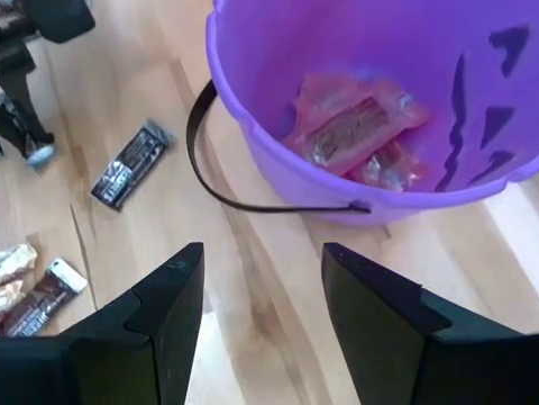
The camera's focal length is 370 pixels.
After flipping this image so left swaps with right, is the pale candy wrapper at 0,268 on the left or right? Right
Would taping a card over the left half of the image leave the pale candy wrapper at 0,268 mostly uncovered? No
